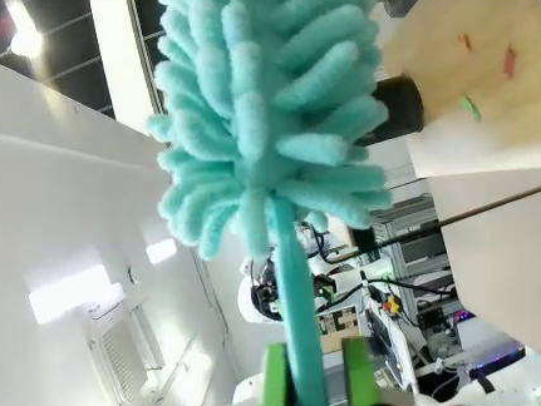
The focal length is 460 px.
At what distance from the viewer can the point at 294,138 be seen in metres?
0.120

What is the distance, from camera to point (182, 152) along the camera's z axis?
13.6 cm

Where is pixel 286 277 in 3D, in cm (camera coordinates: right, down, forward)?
(0.4, 2.1, 12.6)

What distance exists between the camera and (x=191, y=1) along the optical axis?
5.07 inches

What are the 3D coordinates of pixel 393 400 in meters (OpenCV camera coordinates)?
(0.031, 0.049, 0.105)

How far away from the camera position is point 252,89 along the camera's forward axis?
0.395ft

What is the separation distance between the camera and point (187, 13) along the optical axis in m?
0.134

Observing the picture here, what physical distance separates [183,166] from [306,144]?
0.040 meters

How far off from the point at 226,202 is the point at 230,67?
0.127 ft

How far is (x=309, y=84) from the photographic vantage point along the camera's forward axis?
120mm

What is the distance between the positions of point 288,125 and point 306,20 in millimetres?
32

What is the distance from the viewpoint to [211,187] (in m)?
0.132

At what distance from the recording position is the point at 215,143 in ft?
0.423

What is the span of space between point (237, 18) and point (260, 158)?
0.131ft

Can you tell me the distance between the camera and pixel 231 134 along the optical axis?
5.09 inches

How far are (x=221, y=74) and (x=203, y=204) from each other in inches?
1.48

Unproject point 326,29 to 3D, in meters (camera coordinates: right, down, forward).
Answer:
(0.015, -0.049, 0.121)
